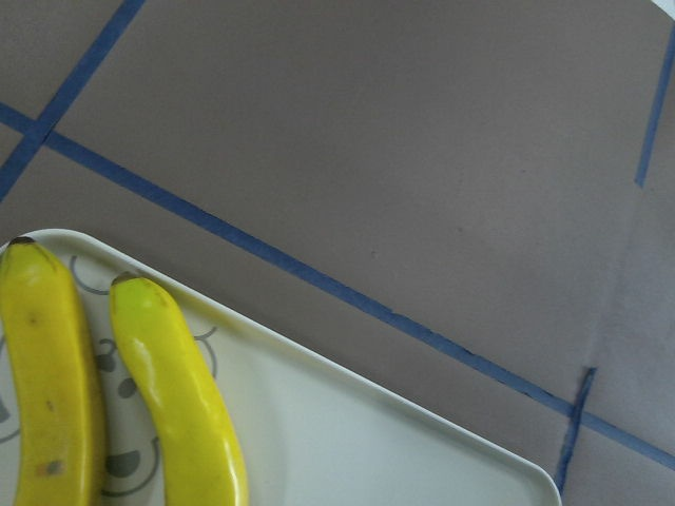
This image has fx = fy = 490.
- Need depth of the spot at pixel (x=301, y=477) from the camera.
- roughly 0.28 m
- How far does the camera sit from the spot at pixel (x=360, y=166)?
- roughly 0.33 m
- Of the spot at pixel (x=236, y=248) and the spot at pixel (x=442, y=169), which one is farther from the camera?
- the spot at pixel (x=442, y=169)
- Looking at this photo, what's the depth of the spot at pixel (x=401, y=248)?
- roughly 0.33 m
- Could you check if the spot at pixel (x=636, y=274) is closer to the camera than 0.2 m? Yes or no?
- no
